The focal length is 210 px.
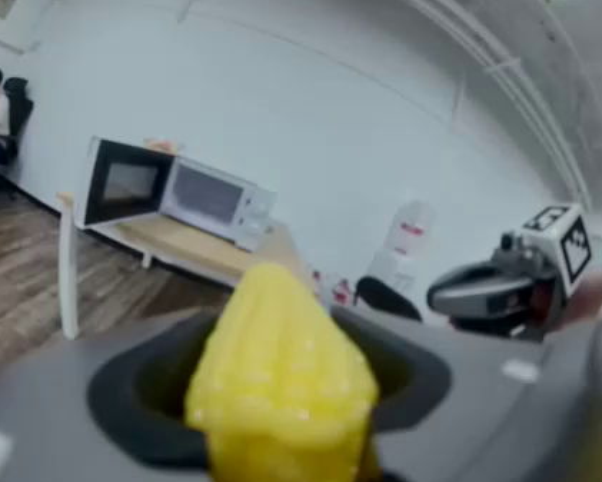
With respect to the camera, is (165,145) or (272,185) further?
(272,185)

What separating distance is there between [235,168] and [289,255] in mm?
883

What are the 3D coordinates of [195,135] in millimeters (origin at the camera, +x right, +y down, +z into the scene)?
(-780, -776, 1344)

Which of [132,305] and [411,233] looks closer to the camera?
[132,305]

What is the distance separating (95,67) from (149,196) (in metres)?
1.800

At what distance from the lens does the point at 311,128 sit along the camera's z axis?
148.8 cm

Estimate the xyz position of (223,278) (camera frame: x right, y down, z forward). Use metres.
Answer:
(-0.250, 0.127, 0.682)

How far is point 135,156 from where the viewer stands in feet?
1.612

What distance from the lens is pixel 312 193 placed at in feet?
5.371

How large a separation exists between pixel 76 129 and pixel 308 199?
2.139 meters

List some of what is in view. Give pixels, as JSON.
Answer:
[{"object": "corn", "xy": [285, 389]}]

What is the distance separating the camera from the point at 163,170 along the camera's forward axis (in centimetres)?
65.6

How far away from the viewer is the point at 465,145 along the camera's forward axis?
70.76 inches

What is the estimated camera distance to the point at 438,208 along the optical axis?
191.5 centimetres

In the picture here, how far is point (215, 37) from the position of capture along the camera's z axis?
113.7 centimetres

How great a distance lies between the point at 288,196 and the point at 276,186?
117 millimetres

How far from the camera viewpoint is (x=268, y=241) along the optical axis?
3.442 ft

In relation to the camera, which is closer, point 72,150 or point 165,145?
point 165,145
